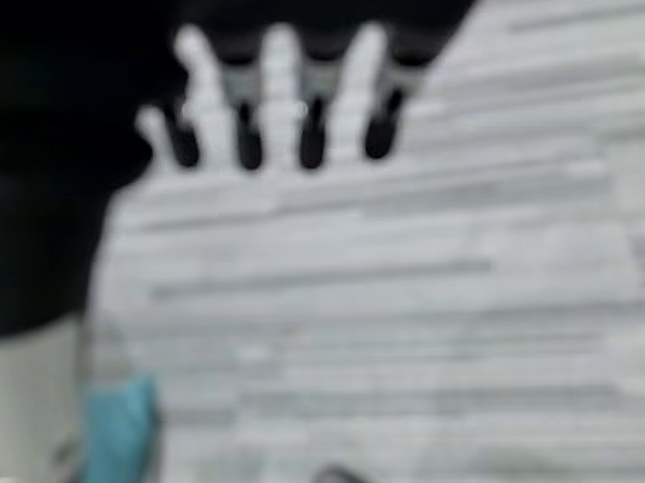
> For this image, determine the depth of the spot at pixel [31, 282]. Answer in inches. Digits only.
2.7
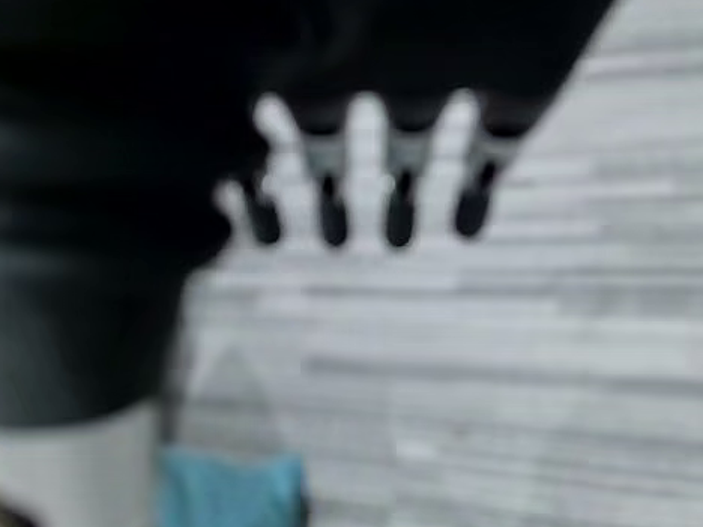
> For this image, determine the depth of the spot at pixel [615, 225]. Answer in inches. Digits only.
22.5
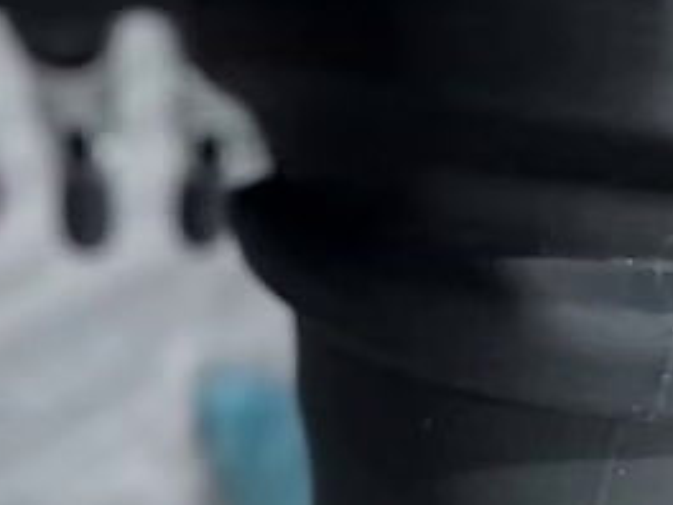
> For this image, determine the depth of the spot at pixel [648, 360]. Answer in inches. Digits only.
2.8
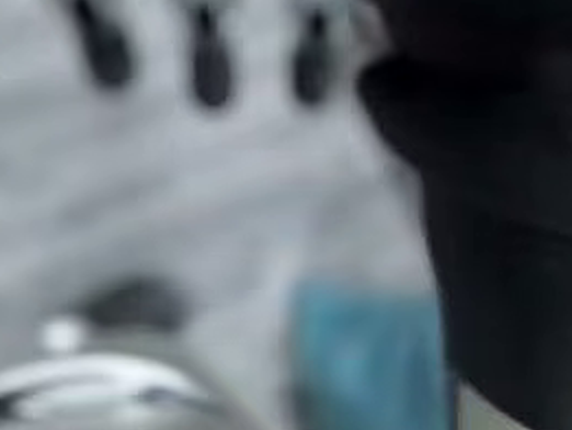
> For this image, determine the depth of the spot at pixel [16, 108]. Answer in inches. Digits only.
21.6
